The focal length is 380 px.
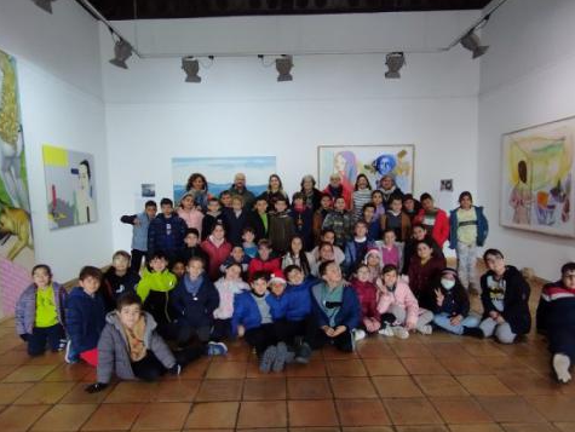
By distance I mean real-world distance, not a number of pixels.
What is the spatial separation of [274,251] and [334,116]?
11.4 feet

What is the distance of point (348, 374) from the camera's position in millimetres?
3016

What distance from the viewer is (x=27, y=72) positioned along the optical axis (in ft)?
16.5

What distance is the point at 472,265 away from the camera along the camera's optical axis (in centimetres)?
534

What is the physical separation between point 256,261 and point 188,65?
414 cm

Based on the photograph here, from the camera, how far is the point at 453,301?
4.08m

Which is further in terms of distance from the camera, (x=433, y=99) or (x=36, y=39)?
(x=433, y=99)

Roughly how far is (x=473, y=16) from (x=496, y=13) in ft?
1.34

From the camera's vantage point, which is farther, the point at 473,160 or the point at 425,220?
the point at 473,160

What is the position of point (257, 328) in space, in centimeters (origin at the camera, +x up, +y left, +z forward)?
(-109, 29, 361)

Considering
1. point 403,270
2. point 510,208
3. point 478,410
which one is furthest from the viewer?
point 510,208

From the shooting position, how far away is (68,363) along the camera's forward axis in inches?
130

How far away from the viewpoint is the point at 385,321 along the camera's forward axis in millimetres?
3953

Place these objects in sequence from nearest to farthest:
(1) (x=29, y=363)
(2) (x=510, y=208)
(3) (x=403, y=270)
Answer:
(1) (x=29, y=363), (3) (x=403, y=270), (2) (x=510, y=208)

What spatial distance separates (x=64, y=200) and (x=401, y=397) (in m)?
5.41

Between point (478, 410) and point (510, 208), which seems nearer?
point (478, 410)

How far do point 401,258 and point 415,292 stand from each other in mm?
496

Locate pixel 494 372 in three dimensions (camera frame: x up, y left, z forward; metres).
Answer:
(-1.28, -1.68, 3.05)

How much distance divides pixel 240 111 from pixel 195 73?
102 centimetres

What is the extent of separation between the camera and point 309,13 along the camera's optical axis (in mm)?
7040

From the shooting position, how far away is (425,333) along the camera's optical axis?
3887 millimetres

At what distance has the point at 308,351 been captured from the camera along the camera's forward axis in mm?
3230

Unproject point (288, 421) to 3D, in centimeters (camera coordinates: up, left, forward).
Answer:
(-133, -1, 238)
